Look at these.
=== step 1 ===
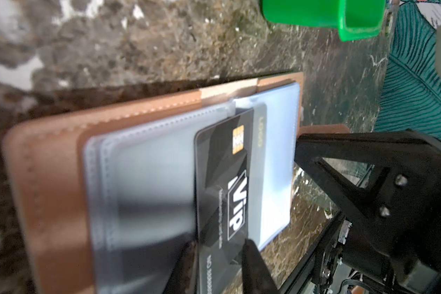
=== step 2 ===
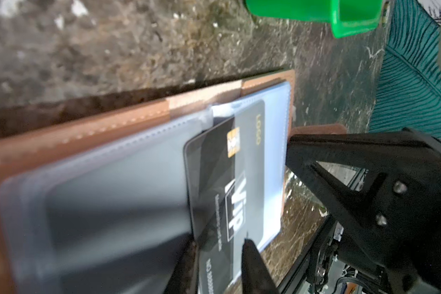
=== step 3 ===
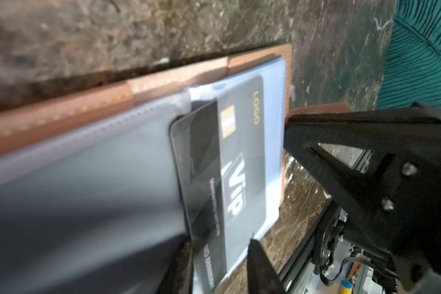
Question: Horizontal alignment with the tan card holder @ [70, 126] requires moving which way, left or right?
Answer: left

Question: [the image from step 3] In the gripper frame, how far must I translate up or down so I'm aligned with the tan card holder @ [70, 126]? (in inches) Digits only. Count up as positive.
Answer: +2.5

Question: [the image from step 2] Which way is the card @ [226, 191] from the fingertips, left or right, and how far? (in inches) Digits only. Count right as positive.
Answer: +0.2

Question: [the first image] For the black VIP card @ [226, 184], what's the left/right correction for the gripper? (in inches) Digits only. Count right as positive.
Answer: +0.2

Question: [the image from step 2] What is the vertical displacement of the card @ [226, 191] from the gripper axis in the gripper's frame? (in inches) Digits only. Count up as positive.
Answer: +0.5

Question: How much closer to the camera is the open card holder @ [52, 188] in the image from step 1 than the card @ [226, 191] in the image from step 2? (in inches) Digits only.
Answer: 1.9

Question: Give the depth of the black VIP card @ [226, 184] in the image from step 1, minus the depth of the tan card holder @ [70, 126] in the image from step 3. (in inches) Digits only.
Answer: 2.0

